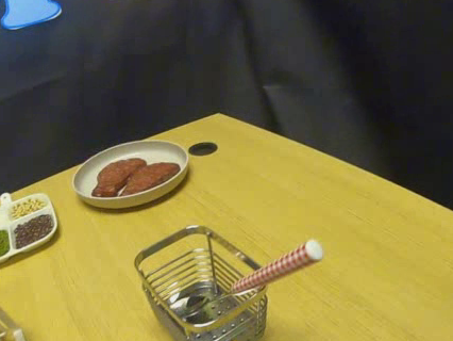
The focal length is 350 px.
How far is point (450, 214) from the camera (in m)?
0.333
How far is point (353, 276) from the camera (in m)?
0.299
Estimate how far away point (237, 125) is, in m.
0.643
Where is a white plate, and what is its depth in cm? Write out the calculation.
Location: (150, 149)
Opposite edges: (73, 186), (188, 163)
Size in pixels = sqrt((188 - 73)^2 + (186 - 163)^2) = 117 px
Actual size ≈ 18.4 cm
Distance from the camera = focal length * actual size / size in pixels = 350 * 18.4 / 117 = 55.0 cm
